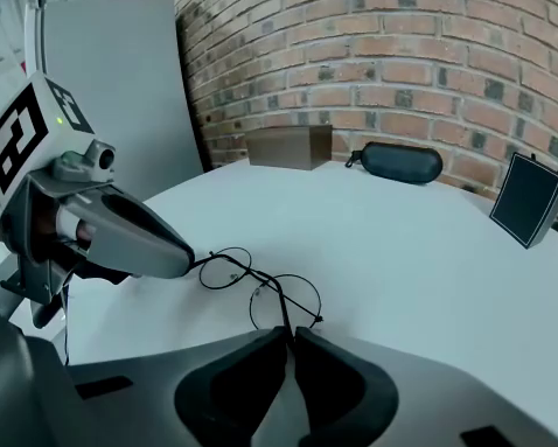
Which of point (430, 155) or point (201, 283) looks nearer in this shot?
point (201, 283)

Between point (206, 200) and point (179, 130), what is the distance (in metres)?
0.526

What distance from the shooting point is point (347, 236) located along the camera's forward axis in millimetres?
191

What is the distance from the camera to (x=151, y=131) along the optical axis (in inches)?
21.72

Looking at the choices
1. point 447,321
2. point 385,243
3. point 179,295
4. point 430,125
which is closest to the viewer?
point 447,321

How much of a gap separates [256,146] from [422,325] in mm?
486

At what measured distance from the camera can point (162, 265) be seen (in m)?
0.115

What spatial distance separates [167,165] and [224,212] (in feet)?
1.835

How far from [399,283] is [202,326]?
0.558 ft

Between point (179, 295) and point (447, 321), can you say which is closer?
point (447, 321)

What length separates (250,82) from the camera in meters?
0.500

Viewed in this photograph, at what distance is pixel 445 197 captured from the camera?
0.248 metres

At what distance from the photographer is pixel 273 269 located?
164 mm

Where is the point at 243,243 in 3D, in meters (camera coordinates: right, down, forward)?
(-0.042, 0.023, 0.204)

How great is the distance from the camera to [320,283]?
0.144 metres

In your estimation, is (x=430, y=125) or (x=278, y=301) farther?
(x=430, y=125)

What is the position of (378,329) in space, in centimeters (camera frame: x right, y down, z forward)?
(7.0, 7.4, 10.0)

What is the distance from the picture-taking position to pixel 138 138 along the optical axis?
523mm

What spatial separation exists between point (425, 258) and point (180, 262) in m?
0.228

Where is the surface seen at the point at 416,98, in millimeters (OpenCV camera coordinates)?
(284, -276, 277)

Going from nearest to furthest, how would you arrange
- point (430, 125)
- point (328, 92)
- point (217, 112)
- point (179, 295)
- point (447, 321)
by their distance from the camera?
point (447, 321), point (179, 295), point (430, 125), point (328, 92), point (217, 112)

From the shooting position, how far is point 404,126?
1.059 ft

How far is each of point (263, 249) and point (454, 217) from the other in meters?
0.284
